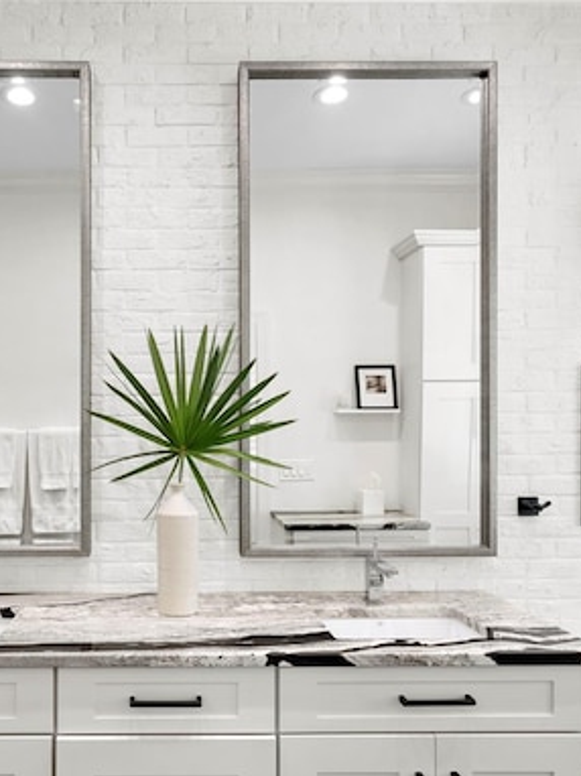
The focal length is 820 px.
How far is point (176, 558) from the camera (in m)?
2.14
